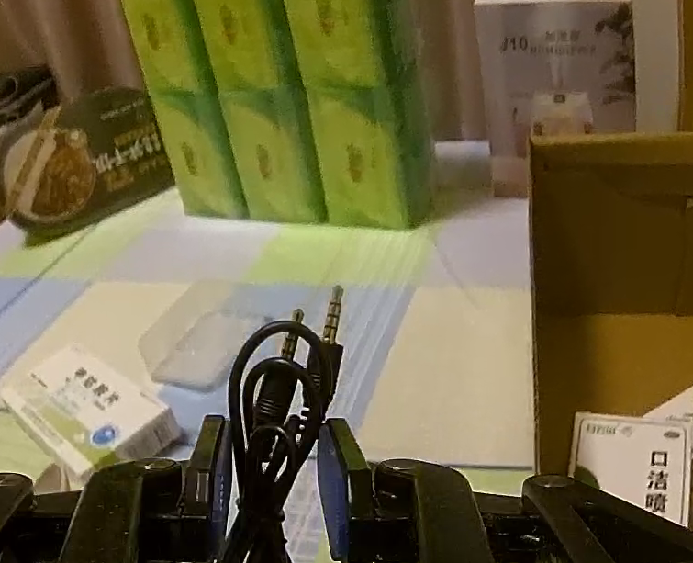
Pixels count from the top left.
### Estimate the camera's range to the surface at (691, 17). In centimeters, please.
Roughly 60.3 centimeters.

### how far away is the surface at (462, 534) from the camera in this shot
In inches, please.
Roughly 3.0 inches.

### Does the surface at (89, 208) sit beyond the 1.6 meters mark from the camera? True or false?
False.

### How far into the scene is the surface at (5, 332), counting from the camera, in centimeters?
Roughly 54.0 centimeters.

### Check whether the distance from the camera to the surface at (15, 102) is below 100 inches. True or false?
True.

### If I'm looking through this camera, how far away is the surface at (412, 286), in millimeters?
Roughly 518 millimeters.

